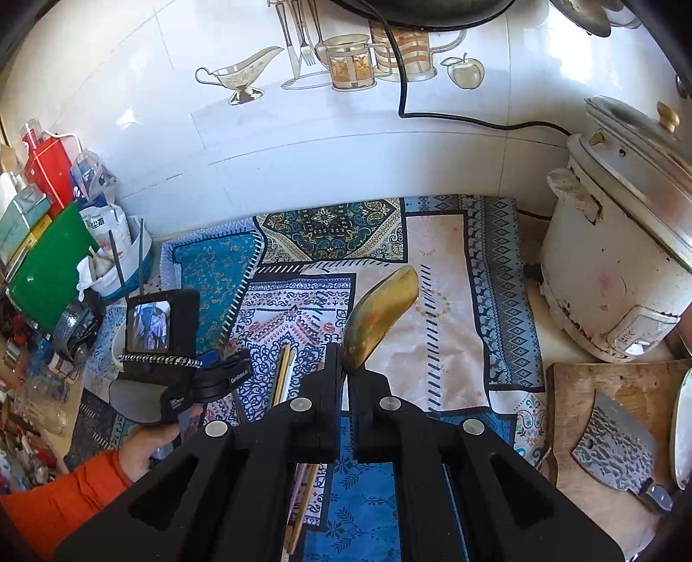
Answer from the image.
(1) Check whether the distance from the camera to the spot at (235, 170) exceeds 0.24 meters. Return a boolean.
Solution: True
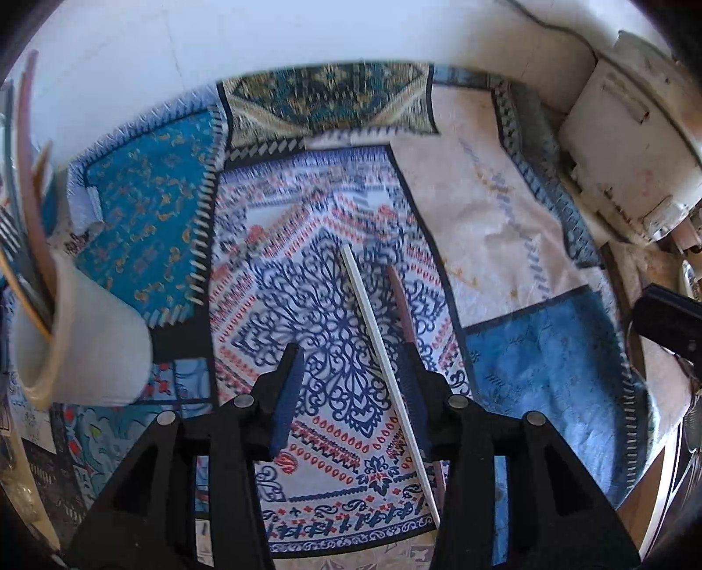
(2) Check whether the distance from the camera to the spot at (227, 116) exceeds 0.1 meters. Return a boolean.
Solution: True
